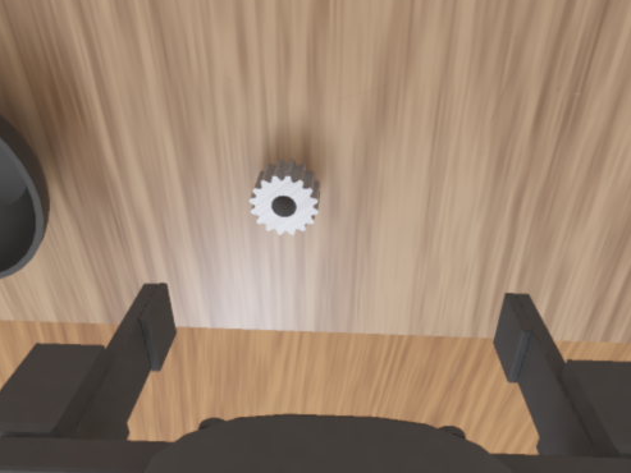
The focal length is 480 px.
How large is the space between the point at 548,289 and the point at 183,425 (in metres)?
0.248

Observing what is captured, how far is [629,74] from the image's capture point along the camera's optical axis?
0.604ft

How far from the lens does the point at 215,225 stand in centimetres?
23.8

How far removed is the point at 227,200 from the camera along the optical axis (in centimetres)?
22.9

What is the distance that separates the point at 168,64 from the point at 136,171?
0.180ft

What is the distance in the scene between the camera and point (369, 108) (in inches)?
7.83

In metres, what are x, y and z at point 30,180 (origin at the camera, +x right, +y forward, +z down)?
(-0.113, 0.191, -0.022)

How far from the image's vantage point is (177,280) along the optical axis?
25.9 cm

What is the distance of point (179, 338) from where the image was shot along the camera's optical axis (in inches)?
11.22

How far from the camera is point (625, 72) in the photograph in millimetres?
184

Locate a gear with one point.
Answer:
[284,207]

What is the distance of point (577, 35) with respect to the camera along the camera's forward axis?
0.177 m

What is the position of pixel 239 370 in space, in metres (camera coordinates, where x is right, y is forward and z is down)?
(-0.046, 0.297, 0.082)

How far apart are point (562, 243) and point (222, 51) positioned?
180 millimetres
